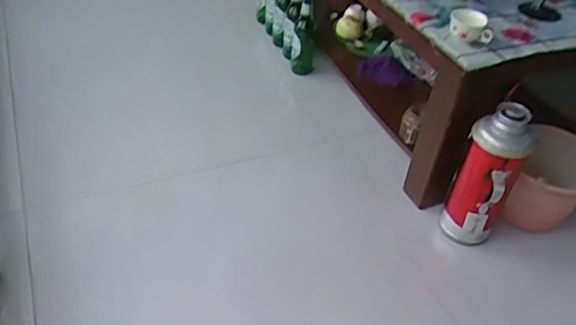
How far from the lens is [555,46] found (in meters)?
1.273

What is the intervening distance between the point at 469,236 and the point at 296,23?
86.2cm

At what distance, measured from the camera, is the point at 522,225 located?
136.8cm

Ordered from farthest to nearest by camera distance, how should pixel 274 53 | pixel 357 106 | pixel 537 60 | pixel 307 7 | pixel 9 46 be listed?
pixel 9 46 > pixel 274 53 > pixel 307 7 > pixel 357 106 > pixel 537 60

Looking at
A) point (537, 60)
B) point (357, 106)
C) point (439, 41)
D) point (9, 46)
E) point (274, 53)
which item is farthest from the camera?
point (9, 46)

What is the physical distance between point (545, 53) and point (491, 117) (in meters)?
0.260

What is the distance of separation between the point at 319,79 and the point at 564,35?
730 millimetres

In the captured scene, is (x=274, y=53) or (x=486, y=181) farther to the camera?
(x=274, y=53)

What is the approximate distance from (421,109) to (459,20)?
0.259 m

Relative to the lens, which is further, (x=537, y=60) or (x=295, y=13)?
(x=295, y=13)

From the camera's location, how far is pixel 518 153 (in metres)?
1.127

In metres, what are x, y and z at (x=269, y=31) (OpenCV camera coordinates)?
(-0.065, -0.461, 1.910)

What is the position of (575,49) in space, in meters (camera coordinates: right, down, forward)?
(0.707, -0.278, 1.336)

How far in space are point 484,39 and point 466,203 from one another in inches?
16.40

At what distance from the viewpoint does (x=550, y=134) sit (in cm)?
138.0

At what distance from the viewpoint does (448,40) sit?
1.123 meters

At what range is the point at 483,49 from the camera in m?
1.162

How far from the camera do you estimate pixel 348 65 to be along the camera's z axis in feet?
5.739

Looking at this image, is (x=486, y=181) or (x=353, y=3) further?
(x=353, y=3)

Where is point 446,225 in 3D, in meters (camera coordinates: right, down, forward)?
(0.383, 0.152, 1.315)

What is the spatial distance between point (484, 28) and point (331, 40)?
65.4 cm

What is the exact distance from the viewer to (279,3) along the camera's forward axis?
1829 mm

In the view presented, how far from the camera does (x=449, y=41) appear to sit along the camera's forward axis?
1.124 m
